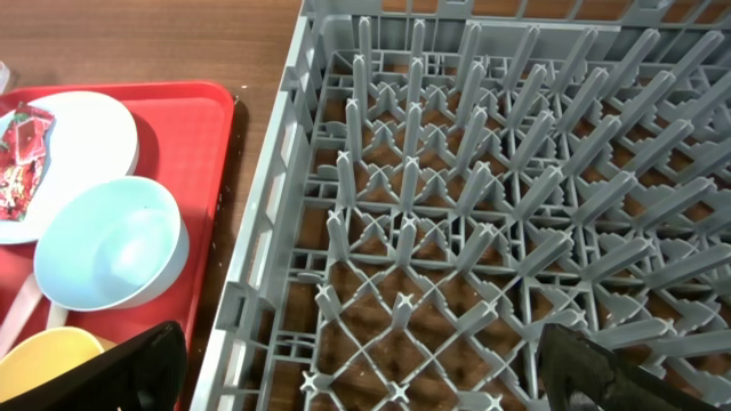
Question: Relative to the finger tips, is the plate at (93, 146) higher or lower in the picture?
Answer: higher

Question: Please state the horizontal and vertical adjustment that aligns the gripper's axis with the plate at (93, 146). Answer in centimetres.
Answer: left 29.9 centimetres, then down 3.9 centimetres

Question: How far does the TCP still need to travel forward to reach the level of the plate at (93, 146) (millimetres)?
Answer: 321 millimetres

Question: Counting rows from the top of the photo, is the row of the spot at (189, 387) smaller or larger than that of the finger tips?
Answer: larger

